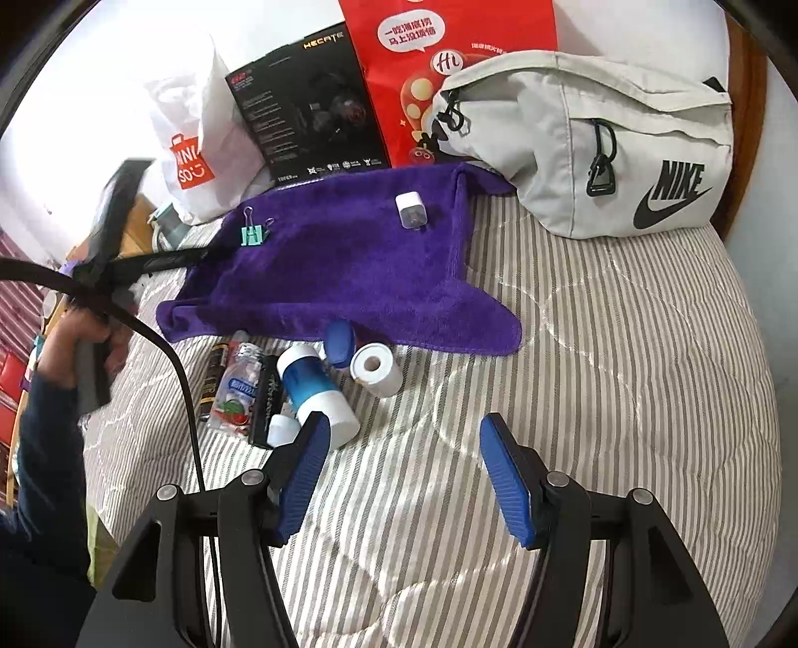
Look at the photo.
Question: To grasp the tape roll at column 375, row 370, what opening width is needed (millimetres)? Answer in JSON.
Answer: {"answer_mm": 29}

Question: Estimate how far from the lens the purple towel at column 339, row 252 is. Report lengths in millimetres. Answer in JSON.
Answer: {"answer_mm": 311}

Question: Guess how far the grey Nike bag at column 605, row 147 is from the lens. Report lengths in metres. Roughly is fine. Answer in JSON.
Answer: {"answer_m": 0.17}

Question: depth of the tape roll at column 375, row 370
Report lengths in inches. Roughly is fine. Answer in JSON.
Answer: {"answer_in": 8}

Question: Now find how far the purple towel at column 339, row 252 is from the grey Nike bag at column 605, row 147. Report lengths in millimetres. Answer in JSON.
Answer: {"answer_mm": 275}

